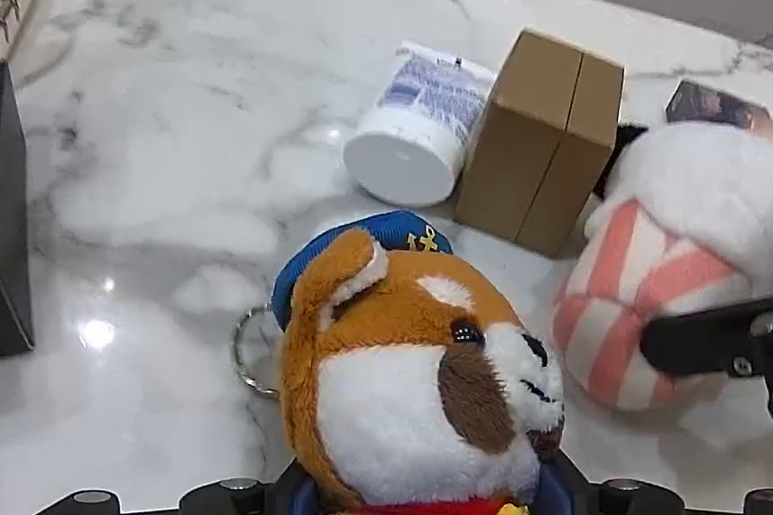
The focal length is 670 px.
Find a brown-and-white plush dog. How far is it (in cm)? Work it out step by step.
Location: (419, 395)
Opposite edges: (287, 436), (560, 431)
Span in pixels = sqrt((560 - 287)**2 + (436 - 431)**2) = 273 px
True span ~ 4.9 cm
Distance = focal length * true span / span in pixels = 670 * 4.9 / 273 = 12.0 cm
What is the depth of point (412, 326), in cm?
11.6
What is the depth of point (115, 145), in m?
0.217
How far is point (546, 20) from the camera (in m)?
0.353
